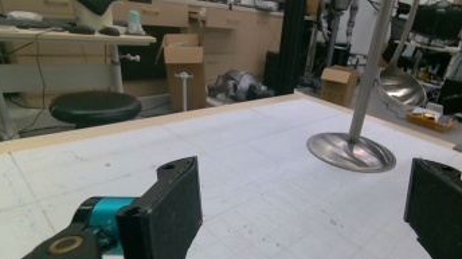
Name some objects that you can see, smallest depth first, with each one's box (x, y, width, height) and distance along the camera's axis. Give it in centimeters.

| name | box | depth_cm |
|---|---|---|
| metal stand | [308, 0, 87, 173] | 47.4 |
| black round stool | [50, 91, 92, 36] | 105.6 |
| black computer mouse | [67, 25, 28, 10] | 137.3 |
| black computer mouse | [98, 27, 23, 9] | 142.8 |
| metal stand | [175, 71, 18, 40] | 181.9 |
| cardboard box | [157, 34, 50, 77] | 207.2 |
| cardboard box | [320, 66, 39, 41] | 294.3 |
| wooden cabinet | [200, 8, 82, 75] | 307.2 |
| metal stand | [325, 9, 17, 58] | 336.3 |

